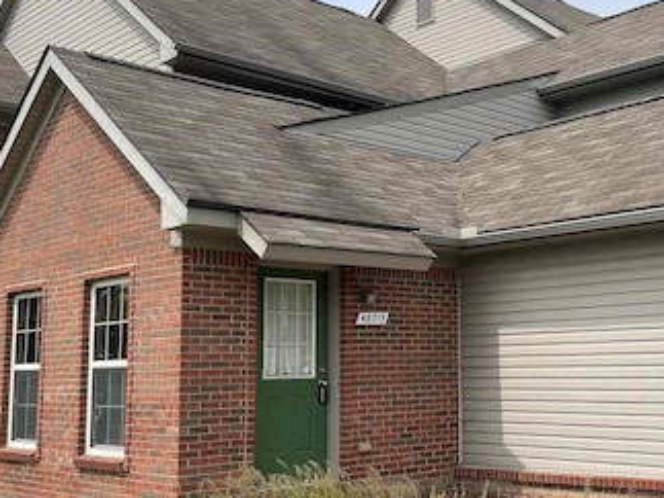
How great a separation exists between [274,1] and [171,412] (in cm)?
1176

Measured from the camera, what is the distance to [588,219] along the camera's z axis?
9021mm

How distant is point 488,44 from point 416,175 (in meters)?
8.46

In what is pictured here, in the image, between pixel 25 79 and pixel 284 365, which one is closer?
pixel 284 365

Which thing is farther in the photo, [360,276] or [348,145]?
[348,145]

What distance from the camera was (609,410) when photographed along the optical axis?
9.10 m

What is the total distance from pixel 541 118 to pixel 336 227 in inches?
277

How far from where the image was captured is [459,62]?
19.6 meters

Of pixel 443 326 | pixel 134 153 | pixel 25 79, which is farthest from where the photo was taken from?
pixel 25 79

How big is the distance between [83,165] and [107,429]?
9.34ft

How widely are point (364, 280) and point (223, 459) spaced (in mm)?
2449

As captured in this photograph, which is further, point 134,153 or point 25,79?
point 25,79

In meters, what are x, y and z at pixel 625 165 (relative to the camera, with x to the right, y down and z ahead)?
(3.23, -0.92, 9.78)

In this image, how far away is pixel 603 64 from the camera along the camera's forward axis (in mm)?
14617

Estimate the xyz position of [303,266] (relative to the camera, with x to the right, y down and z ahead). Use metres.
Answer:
(-0.28, 0.18, 9.67)

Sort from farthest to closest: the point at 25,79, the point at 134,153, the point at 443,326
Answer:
1. the point at 25,79
2. the point at 443,326
3. the point at 134,153

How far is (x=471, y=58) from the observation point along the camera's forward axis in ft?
63.8

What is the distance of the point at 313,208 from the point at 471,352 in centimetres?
279

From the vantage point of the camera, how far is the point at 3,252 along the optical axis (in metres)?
12.0

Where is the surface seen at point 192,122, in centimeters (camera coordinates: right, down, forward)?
(-148, -136, 1014)

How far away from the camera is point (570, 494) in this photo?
9.34m

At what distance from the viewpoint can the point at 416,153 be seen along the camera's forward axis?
495 inches

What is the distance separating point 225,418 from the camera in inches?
344
